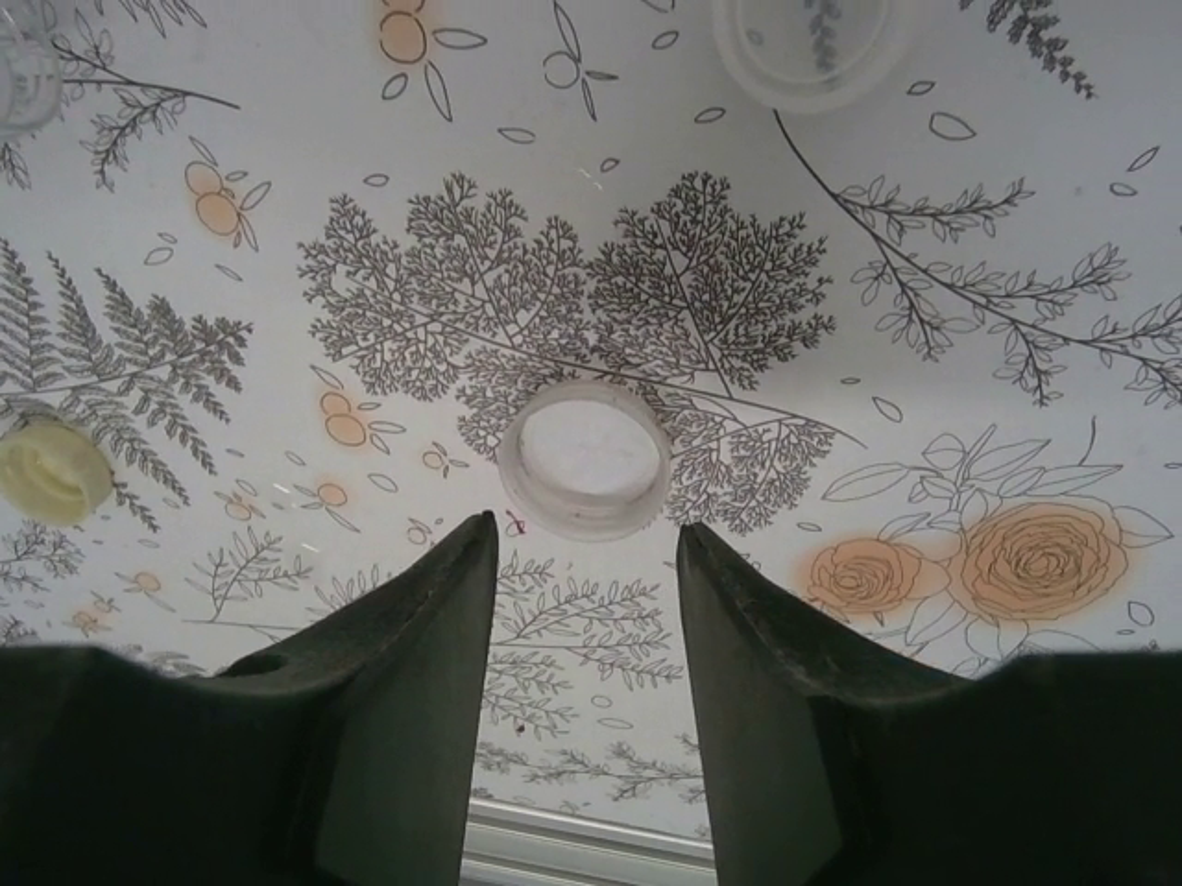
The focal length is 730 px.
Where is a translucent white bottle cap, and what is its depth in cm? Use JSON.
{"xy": [584, 456], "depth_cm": 18.4}
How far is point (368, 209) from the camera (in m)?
0.159
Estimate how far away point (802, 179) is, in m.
0.141
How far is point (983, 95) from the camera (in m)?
0.128
